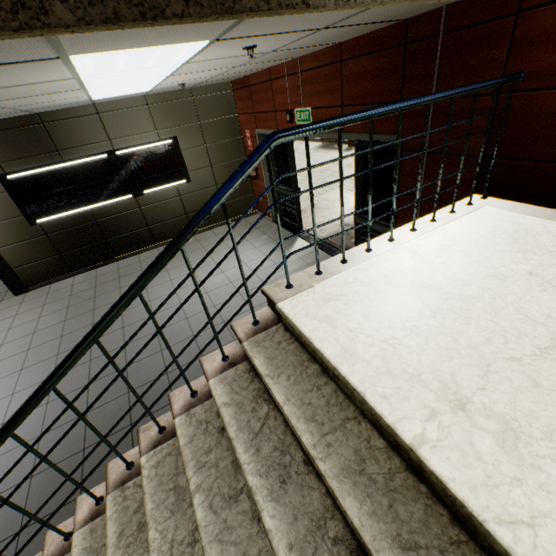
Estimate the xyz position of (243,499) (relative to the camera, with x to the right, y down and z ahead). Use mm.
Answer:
(-175, 1125, 1414)

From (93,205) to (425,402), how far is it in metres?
7.35

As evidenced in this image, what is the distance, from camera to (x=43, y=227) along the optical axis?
19.9ft

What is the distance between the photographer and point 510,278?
1.69 m

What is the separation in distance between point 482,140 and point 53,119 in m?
7.11

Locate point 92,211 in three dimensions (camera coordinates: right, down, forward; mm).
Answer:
(-4253, -1524, 6375)

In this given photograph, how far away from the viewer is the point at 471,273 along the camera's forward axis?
1786 millimetres

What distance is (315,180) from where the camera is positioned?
12.4 m

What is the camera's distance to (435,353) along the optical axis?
1336 millimetres

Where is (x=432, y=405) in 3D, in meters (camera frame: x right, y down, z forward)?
(0.63, 0.52, 1.13)

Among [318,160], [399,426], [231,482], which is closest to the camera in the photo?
[399,426]

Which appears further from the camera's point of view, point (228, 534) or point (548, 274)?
point (548, 274)

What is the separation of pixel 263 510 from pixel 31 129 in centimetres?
734

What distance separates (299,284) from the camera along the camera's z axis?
1979 mm

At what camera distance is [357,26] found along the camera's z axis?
102 inches

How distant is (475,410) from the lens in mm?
1092

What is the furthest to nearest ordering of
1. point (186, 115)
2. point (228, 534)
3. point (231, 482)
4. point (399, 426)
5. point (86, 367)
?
point (186, 115) > point (86, 367) > point (231, 482) > point (228, 534) > point (399, 426)

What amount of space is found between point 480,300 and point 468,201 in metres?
1.46

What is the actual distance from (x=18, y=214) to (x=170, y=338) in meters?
4.59

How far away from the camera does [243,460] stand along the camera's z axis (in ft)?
4.59

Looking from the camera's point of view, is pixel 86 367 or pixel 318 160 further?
pixel 318 160

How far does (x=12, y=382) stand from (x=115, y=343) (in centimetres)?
144

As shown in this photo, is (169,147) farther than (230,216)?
No
